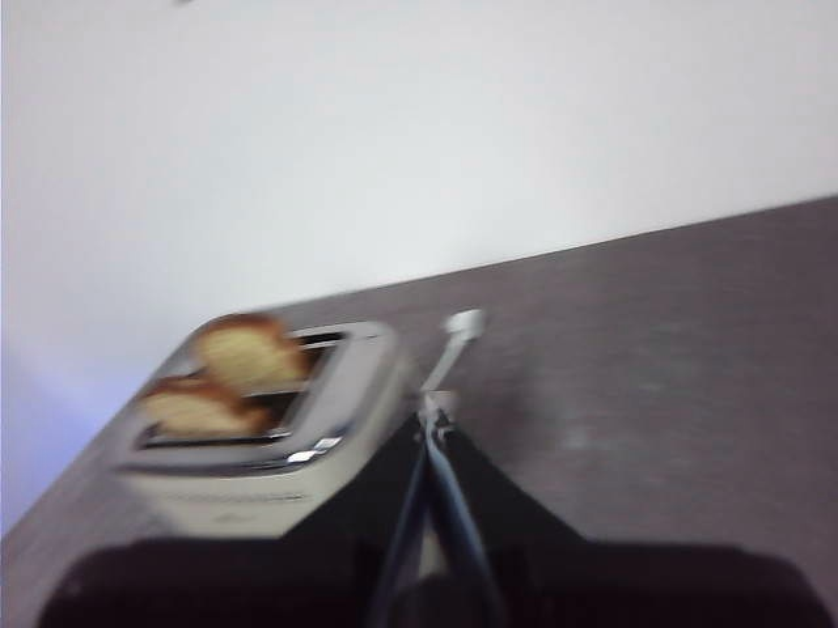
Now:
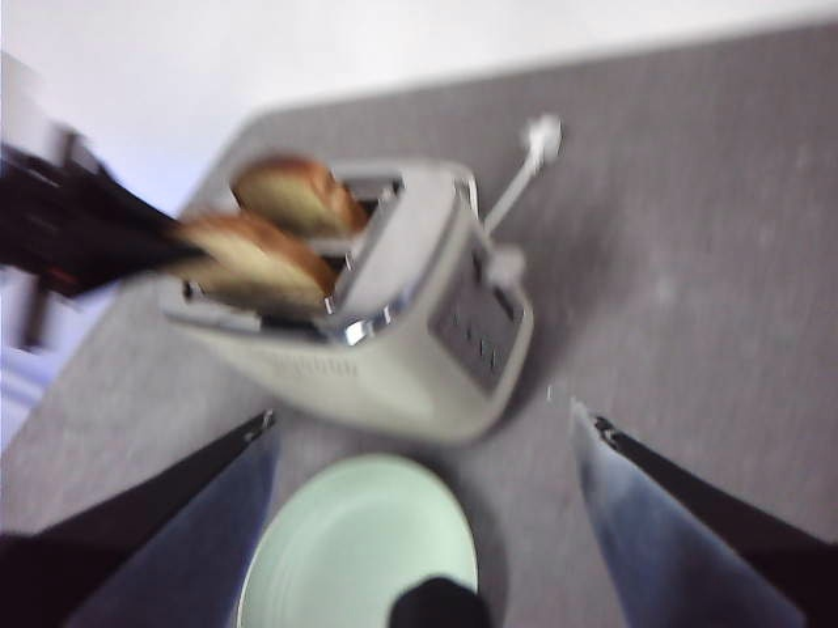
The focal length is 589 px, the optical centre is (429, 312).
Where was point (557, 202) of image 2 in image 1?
[481, 372]
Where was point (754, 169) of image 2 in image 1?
[637, 339]
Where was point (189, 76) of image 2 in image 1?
[145, 283]
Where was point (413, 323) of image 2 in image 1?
[357, 445]
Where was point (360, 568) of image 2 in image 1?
out of view
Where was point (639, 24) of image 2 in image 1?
[536, 240]
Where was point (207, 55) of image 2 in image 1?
[167, 264]
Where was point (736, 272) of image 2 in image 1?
[634, 419]
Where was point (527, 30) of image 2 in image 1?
[448, 245]
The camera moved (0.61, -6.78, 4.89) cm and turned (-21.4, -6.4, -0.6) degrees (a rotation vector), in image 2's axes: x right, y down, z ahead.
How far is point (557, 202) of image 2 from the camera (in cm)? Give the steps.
In image 1: (481, 372)
Lens distortion: small
Corrected for the turn = (481, 372) rotated by (21.4, 6.4, 0.6) degrees = (552, 148)
Shift in y = 148 − 202 = -54 px
Pixels from centre = 148 − 312 = -164 px
Depth = (focal length × move down − pixels from centre × move ahead) ÷ shift = (589 × (-6.78) − (-164) × 4.89) ÷ (-54) = (-3993.42 − (-801.96)) ÷ (-54) = -3191.46 ÷ (-54) = 59.1 cm
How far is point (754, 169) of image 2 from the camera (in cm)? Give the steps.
In image 1: (637, 339)
Lens distortion: small
Corrected for the turn = (637, 339) rotated by (21.4, 6.4, 0.6) degrees = (730, 110)
Shift in y = 110 − 169 = -59 px
Pixels from centre = 110 − 312 = -202 px
Depth = (focal length × move down − pixels from centre × move ahead) ÷ shift = (589 × (-6.78) − (-202) × 4.89) ÷ (-59) = (-3993.42 − (-987.78)) ÷ (-59) = -3005.64 ÷ (-59) = 50.9 cm
